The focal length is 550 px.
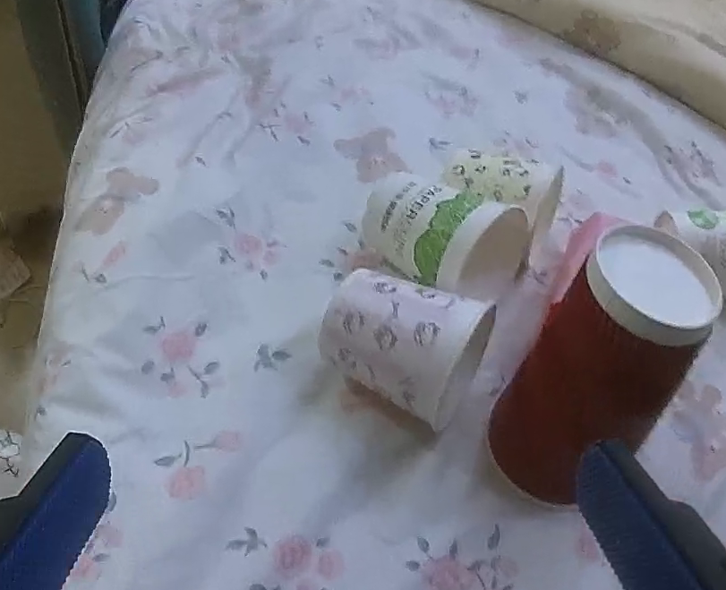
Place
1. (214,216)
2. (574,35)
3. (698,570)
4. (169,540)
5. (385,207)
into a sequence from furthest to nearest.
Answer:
(574,35) → (214,216) → (385,207) → (169,540) → (698,570)

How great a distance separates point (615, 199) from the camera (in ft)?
1.382

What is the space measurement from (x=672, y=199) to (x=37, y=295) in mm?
993

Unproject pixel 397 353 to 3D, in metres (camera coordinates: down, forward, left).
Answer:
(0.026, 0.251, -0.016)

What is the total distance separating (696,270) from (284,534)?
0.702 feet

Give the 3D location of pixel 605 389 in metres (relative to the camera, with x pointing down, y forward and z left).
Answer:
(0.038, 0.205, -0.098)

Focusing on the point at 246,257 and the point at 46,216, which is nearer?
the point at 246,257

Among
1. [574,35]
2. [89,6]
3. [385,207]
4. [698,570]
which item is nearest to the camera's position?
[698,570]

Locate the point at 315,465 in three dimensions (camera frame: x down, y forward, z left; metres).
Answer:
(0.083, 0.260, 0.023)

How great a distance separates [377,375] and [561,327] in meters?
0.089

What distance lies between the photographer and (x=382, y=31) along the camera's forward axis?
553 millimetres

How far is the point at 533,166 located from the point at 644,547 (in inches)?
11.36

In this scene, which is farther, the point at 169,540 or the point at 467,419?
the point at 467,419

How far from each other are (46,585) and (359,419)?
8.43 inches

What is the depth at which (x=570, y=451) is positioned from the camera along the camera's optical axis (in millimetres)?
231

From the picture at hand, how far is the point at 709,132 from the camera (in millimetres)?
479

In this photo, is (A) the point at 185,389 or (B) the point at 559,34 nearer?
(A) the point at 185,389

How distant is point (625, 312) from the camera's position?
187 millimetres

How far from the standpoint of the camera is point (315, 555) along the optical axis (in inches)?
8.99

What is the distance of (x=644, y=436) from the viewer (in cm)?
22.3

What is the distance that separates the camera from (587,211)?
0.405m

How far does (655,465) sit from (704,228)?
0.542 ft

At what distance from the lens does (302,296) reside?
32.9 cm
